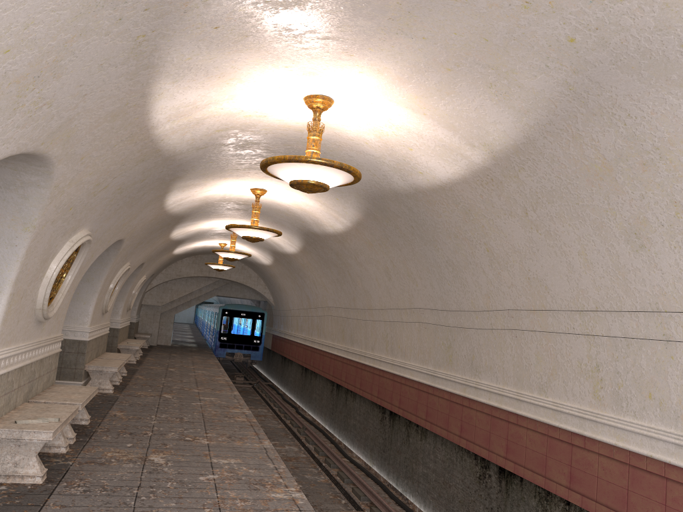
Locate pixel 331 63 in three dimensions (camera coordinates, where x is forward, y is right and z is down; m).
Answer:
(5.05, -0.08, -1.64)

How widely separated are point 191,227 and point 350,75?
1013cm

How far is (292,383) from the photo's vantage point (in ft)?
67.6

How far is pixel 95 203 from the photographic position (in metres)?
6.77

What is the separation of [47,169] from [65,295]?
4.01m

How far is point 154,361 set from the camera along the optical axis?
18357 millimetres

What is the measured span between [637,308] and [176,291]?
2188 centimetres

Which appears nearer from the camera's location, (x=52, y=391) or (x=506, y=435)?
(x=506, y=435)

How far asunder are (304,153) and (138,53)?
13.2 ft

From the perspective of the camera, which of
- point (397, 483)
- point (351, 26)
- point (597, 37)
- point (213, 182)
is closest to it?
point (597, 37)

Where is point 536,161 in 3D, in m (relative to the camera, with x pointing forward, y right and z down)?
(5.24, 1.73, -0.84)

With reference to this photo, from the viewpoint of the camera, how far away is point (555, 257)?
588cm

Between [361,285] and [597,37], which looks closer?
[597,37]

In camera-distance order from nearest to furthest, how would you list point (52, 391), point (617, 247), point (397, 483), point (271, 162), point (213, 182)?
point (617, 247), point (271, 162), point (52, 391), point (213, 182), point (397, 483)

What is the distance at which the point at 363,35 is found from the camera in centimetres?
450

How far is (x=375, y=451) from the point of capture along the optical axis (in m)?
11.7

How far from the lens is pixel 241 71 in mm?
5062

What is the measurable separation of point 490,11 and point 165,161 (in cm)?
455

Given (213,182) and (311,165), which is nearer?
(311,165)

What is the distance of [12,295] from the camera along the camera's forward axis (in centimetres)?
573

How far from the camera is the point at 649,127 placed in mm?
4049

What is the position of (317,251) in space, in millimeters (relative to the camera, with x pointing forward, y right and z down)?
(13833, -554, -101)

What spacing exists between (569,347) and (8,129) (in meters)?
5.28
